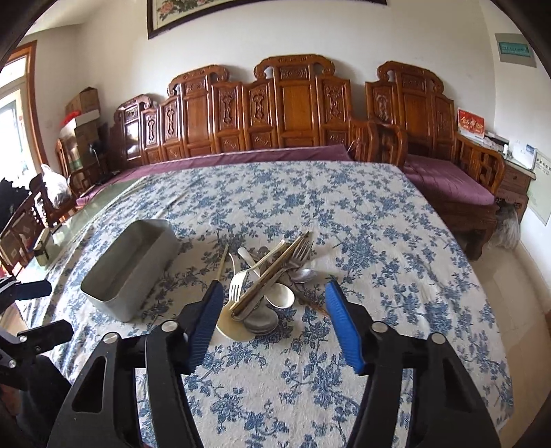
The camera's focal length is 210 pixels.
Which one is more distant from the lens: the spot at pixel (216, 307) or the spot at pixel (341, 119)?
the spot at pixel (341, 119)
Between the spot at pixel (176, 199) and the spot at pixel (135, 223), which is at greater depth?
the spot at pixel (176, 199)
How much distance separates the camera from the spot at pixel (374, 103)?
roughly 106.3 cm
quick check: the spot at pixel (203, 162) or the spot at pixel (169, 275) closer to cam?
the spot at pixel (169, 275)
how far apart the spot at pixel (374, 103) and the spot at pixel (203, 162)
roughly 116.8 cm
